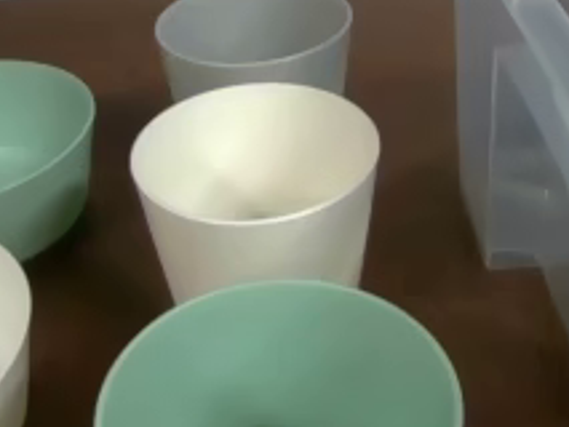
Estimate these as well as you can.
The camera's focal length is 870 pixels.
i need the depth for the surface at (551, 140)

Around 198 mm.

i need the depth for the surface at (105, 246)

Around 365 mm.

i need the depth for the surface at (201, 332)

Around 211 mm.

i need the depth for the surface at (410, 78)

Around 466 mm.

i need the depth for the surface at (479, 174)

Around 340 mm.

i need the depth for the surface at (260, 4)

Around 367 mm.

